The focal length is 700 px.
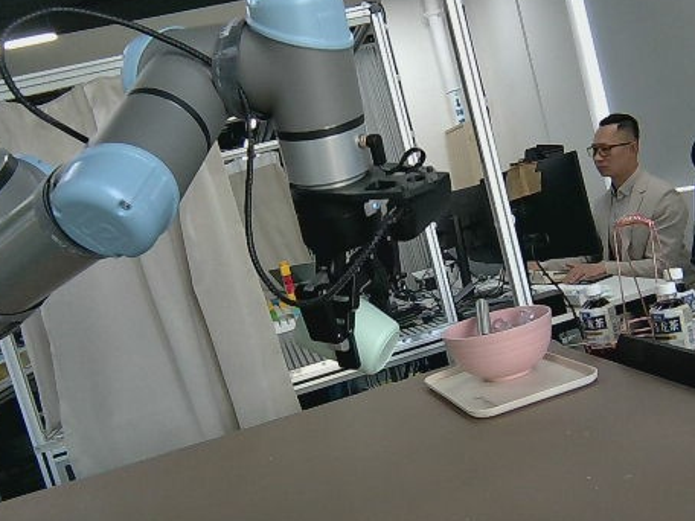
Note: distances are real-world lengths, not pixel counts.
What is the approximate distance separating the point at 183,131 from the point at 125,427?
1581 mm

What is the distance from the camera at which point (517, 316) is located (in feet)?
4.285

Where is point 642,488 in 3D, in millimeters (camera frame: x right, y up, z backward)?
(302, -233, -694)

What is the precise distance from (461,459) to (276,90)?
1.874ft

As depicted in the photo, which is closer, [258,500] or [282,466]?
[258,500]

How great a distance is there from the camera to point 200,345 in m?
1.927

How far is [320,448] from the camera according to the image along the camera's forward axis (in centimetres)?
112.2

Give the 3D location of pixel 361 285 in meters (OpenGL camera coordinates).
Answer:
(0.013, -0.023, -0.630)

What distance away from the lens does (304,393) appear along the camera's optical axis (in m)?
2.081

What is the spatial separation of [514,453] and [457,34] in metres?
0.873

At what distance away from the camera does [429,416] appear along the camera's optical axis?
3.692ft

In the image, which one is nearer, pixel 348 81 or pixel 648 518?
pixel 348 81

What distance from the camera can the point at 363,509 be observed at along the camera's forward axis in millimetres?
841

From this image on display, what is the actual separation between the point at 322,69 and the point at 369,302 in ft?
0.752

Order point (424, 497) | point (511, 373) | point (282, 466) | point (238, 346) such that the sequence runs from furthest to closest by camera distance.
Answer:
1. point (238, 346)
2. point (511, 373)
3. point (282, 466)
4. point (424, 497)

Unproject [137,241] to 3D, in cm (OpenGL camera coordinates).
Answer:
(-14.5, 1.3, -50.0)

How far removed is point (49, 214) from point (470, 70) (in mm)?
1061

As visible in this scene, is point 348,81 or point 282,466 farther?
point 282,466

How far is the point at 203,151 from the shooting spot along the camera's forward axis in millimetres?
557

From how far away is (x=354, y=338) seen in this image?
650 mm

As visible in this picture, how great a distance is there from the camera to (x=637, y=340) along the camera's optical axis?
3.514 ft

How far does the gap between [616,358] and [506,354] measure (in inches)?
7.38

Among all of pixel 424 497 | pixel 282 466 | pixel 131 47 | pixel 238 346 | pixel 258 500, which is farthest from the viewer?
pixel 238 346
